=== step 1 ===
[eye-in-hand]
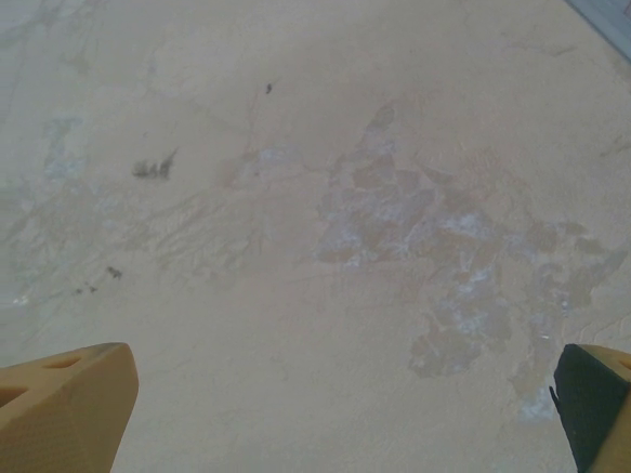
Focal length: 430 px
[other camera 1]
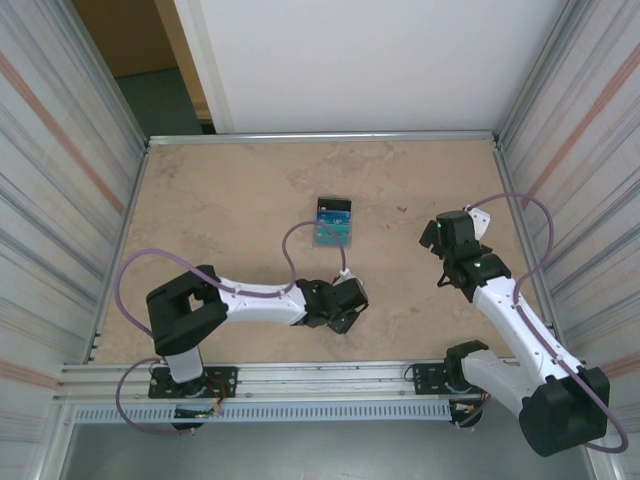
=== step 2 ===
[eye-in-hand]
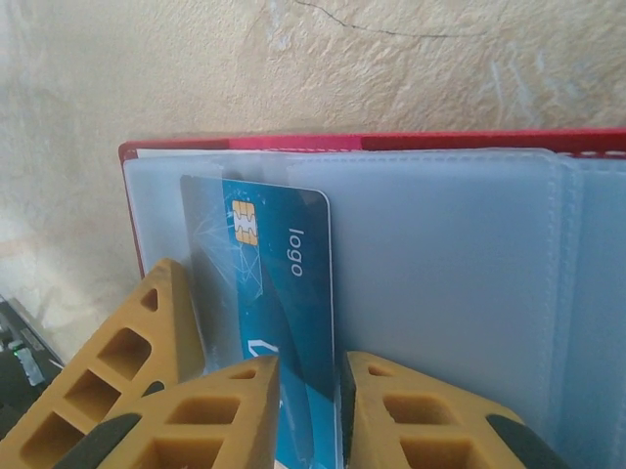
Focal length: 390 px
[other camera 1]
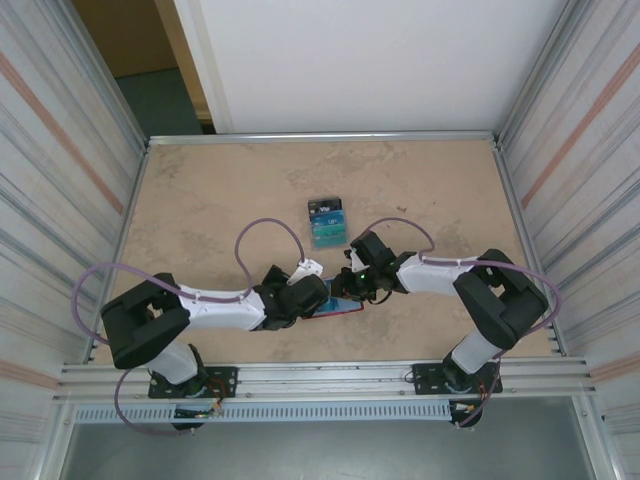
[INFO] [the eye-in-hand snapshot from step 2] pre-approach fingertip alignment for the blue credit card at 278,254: Left 1 cm / up 3 cm
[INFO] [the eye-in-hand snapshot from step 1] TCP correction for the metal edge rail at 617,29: Right 19 cm / up 5 cm
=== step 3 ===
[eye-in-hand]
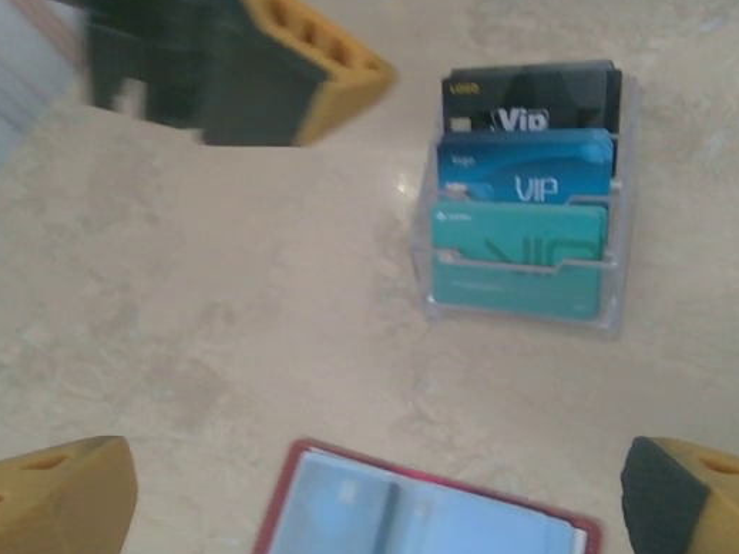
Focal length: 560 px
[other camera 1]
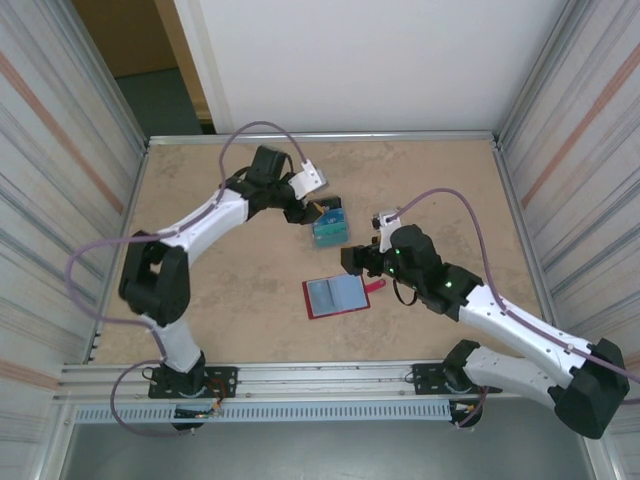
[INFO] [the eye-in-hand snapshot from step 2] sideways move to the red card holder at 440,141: Right 2 cm
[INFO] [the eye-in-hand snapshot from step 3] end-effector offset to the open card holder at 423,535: Right 2 cm / down 16 cm / forward 10 cm
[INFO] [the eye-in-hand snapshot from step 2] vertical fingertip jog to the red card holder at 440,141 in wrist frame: Up 6 cm
